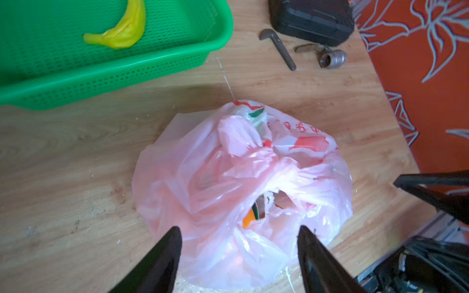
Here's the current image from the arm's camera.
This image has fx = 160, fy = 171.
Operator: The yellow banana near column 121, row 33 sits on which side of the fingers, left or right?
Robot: For alignment with the yellow banana near column 121, row 33, the direction of travel is left.
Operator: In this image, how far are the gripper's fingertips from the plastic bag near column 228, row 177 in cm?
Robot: The separation between the fingertips and the plastic bag near column 228, row 177 measures 6.6 cm.
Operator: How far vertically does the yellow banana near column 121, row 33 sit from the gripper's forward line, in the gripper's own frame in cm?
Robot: In the gripper frame, the vertical correction needed to align with the yellow banana near column 121, row 33 is 11.6 cm up.
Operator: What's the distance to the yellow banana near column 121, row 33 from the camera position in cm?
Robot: The distance from the camera to the yellow banana near column 121, row 33 is 28.1 cm.
